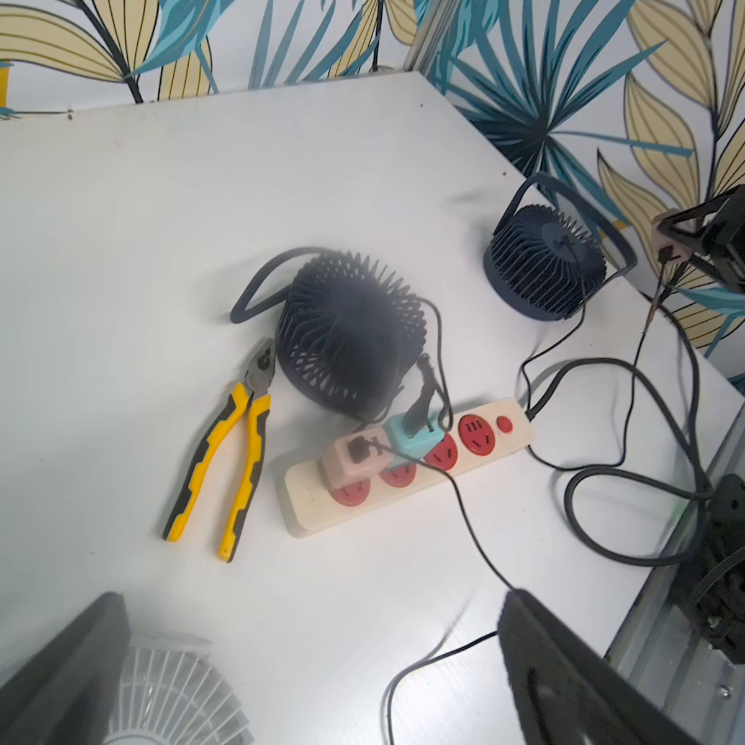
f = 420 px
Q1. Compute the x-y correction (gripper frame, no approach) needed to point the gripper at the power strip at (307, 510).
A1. Shift 0.3 centimetres to the left and 13.2 centimetres down.

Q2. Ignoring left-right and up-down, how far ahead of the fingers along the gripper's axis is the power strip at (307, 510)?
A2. That'd be 16.4 centimetres.

